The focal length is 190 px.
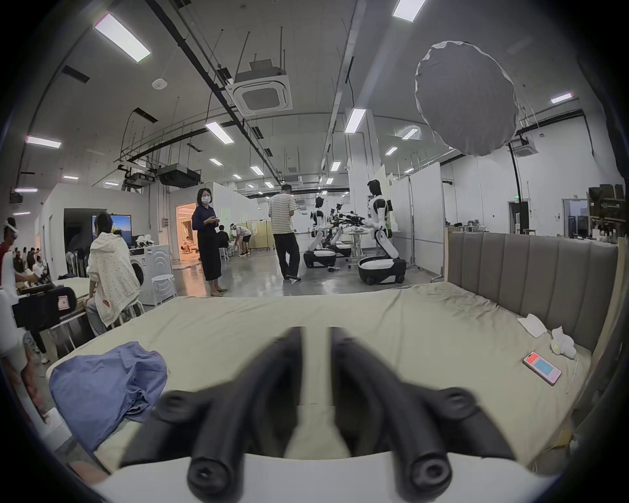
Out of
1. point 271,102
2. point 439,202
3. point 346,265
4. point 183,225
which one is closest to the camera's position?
point 439,202

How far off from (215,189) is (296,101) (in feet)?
15.094

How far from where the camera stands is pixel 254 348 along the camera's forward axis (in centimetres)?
58.2

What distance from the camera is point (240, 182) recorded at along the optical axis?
8.339 meters

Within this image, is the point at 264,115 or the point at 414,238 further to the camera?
the point at 264,115

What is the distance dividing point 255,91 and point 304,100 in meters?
3.530

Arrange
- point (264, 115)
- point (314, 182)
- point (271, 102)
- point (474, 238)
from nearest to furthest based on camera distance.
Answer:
1. point (474, 238)
2. point (271, 102)
3. point (264, 115)
4. point (314, 182)

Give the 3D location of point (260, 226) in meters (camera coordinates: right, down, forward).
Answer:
(-2.307, -1.085, 7.821)

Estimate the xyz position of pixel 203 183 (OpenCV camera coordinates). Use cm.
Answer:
(-456.7, -278.4, 649.2)

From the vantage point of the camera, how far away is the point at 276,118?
5.979 m

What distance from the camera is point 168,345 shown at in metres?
0.531

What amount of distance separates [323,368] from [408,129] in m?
8.890

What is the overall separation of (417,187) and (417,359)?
128.65 inches

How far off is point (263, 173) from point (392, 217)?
21.305 feet

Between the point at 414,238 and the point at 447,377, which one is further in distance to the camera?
the point at 414,238

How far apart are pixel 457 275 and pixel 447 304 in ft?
1.097

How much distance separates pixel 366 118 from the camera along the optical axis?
18.482 feet

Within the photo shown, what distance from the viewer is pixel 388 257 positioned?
9.102 feet

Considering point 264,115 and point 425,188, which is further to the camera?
point 264,115

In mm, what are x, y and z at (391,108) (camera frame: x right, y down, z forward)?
(2804, -5205, 5110)

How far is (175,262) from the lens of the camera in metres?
5.895

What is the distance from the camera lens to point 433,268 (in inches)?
105.75

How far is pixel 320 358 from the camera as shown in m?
0.527
